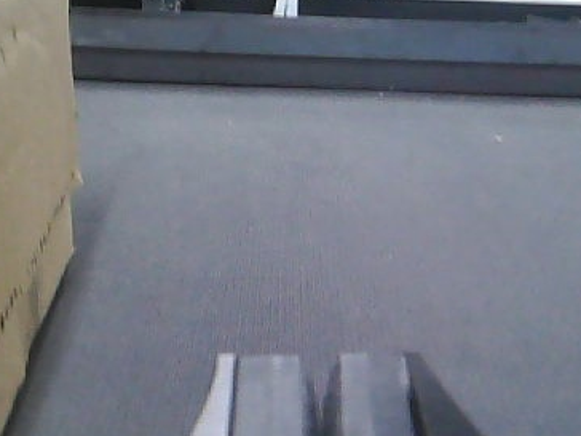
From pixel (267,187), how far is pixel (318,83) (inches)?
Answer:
13.1 inches
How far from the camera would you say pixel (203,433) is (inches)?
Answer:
3.8 inches
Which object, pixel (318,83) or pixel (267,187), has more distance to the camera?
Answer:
pixel (318,83)
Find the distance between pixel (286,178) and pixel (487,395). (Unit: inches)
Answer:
12.9 inches
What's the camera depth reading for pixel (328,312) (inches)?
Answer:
19.5 inches
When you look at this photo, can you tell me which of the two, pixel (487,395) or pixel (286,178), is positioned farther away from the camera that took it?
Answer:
pixel (286,178)
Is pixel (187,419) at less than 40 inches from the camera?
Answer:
yes
